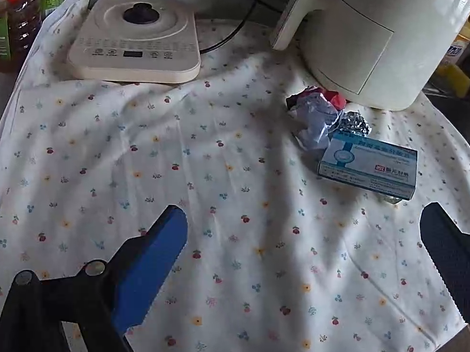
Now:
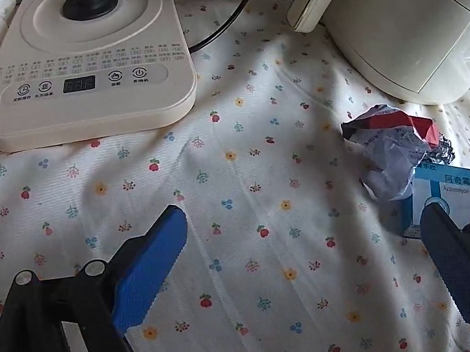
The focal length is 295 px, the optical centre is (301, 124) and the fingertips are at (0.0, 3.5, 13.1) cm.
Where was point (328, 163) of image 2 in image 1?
[273, 120]
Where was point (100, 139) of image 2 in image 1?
[139, 82]
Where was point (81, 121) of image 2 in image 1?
[131, 69]
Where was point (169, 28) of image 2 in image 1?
[189, 35]
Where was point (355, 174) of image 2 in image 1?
[289, 129]
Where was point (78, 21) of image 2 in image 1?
[133, 23]
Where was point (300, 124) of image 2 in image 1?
[261, 100]
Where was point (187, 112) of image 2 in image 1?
[192, 78]
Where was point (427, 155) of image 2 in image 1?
[342, 122]
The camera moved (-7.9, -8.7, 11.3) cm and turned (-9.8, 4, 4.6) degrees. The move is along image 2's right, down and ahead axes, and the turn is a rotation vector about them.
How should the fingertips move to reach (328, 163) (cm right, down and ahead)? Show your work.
Same point in image 1: (273, 120)
Lens distortion: small
Without the rotation = (273, 120) rotated by (9.8, -4, -4.6) degrees = (249, 72)
Shift in y = 72 - 163 = -91 px
Pixels from centre = 72 - 124 = -52 px
Depth = (focal length * move down - pixels from centre * move ahead) / shift = (295 * (-8.7) - (-52) * 11.3) / (-91) = (-2566.5 - (-587.6)) / (-91) = -1978.9 / (-91) = 21.7 cm
Right of the camera = (x - centre x) * depth / focal length = (328 - 301) * 21.7 / 295 = 2.0 cm
Down from the camera = (y - centre y) * depth / focal length = (163 - 124) * 21.7 / 295 = 2.9 cm
From the fingertips = (right, down, depth) - fingertips = (2.0, 2.9, 21.7) - (0.0, 3.5, 13.1) = (2.0, -0.6, 8.6) cm
Between the fingers? no
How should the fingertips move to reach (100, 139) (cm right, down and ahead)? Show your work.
Same point in image 1: (139, 82)
Lens distortion: too large to triangulate
Depth: about 15.2 cm
Right of the camera: about -12.5 cm
Down from the camera: about 0.9 cm
From the fingertips = (right, down, depth) - fingertips = (-12.5, 0.9, 15.2) - (0.0, 3.5, 13.1) = (-12.5, -2.6, 2.1) cm
Between the fingers? no
